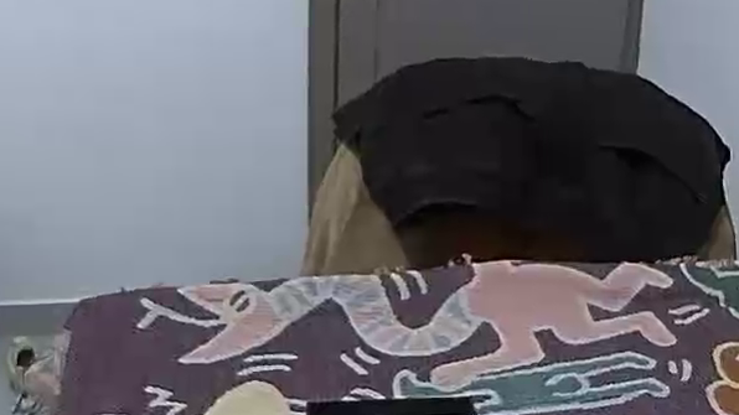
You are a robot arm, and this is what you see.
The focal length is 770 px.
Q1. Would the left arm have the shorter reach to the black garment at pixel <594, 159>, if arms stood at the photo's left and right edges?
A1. No.

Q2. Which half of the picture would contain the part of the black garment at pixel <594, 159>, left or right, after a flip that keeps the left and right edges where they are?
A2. Right.

